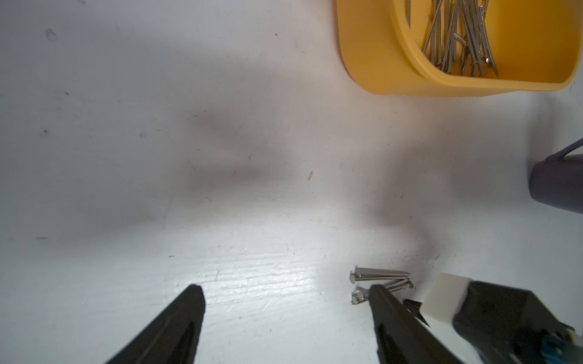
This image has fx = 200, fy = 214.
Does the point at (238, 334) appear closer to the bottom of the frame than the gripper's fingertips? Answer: Yes.
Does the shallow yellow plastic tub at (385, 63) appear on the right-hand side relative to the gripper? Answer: Yes
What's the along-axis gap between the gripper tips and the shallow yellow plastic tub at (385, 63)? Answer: Something like 3.5 in.
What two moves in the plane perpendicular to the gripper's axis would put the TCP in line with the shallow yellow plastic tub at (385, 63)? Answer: Go 2.5 in to the right and 3.6 in up.
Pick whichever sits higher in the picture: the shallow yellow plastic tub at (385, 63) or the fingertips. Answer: In the picture, the shallow yellow plastic tub at (385, 63) appears higher than the fingertips.
